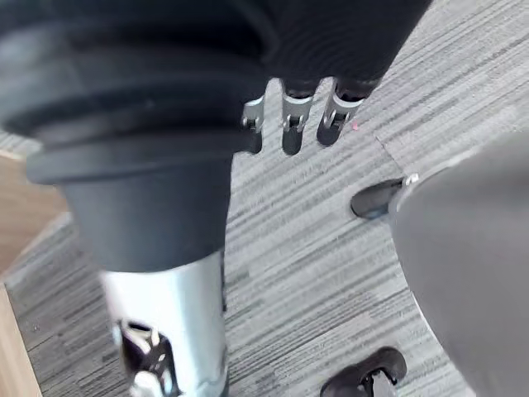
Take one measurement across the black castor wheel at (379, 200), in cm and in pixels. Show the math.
True span ≈ 6.6 cm
Edges: (374, 185), (384, 214)
Span in the image = √((384 − 374)² + (214 − 185)²) = 31 px
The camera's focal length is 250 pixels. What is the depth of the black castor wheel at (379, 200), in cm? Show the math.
Depth = focal length × true span ÷ span in the image = 250 × 6.6 ÷ 31 = 53.2 cm
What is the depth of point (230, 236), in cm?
61.8
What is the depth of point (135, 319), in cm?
8.2
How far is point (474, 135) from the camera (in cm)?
52.3
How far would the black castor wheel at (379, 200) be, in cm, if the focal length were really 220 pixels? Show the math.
Depth = focal length × true span ÷ span in the image = 220 × 6.6 ÷ 31 = 46.8 cm
